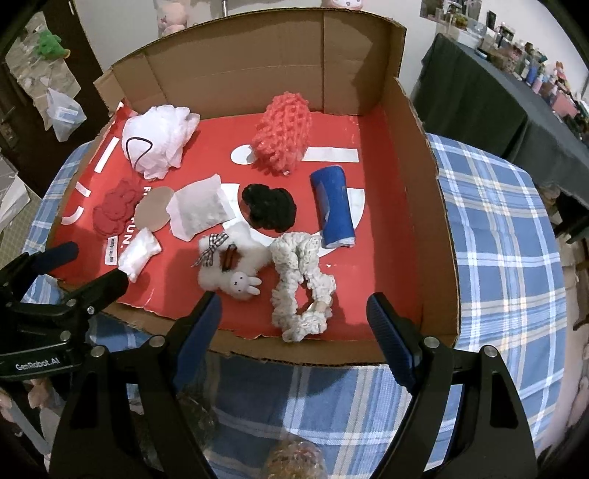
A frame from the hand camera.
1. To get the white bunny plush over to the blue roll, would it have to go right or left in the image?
right
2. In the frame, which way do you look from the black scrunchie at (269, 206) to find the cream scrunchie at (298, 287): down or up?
down
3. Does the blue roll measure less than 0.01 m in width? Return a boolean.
false
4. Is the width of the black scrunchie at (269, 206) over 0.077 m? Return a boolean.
false
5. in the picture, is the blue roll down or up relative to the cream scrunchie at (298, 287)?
up
